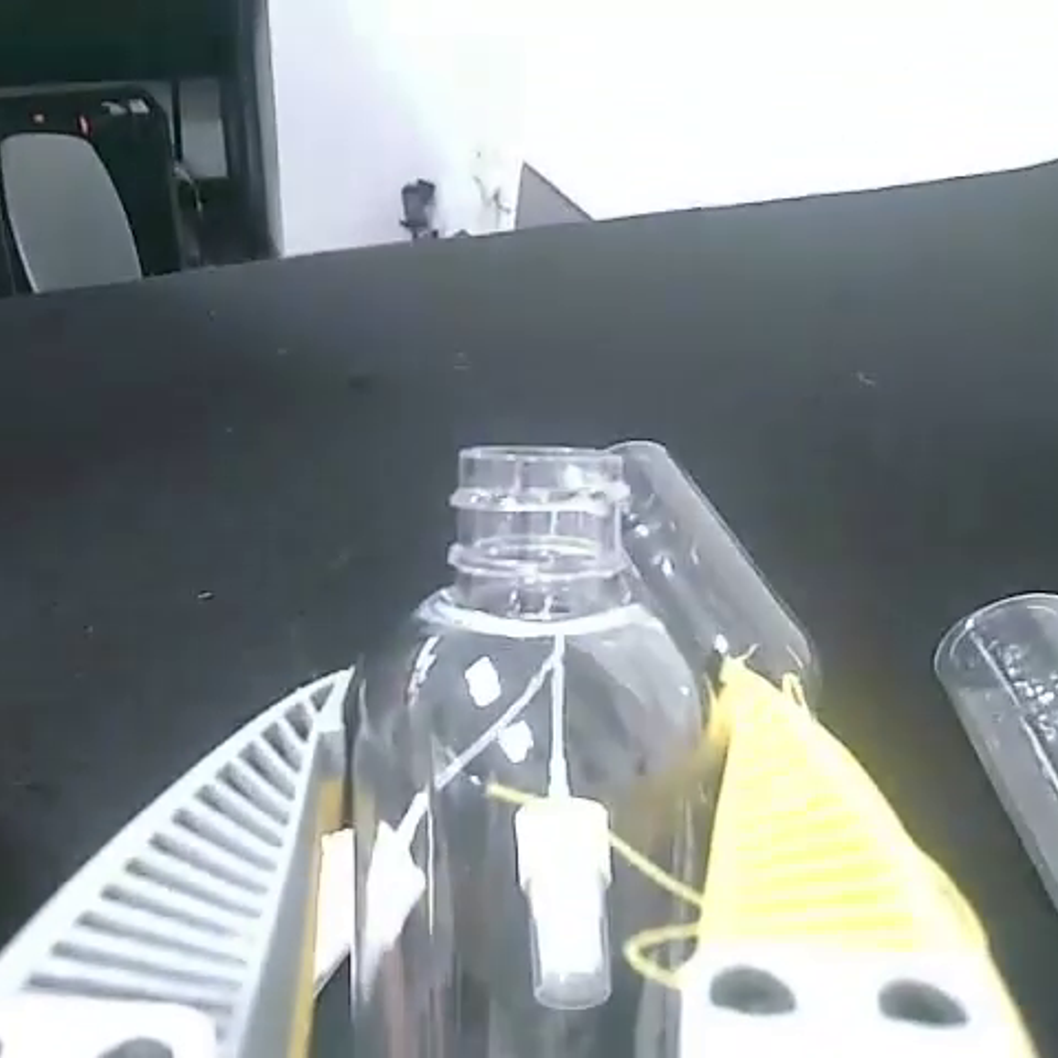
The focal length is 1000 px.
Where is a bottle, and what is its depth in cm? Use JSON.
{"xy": [532, 715], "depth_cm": 10.4}
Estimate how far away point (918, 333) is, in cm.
50.0
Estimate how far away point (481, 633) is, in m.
0.106
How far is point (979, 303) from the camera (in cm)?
53.1
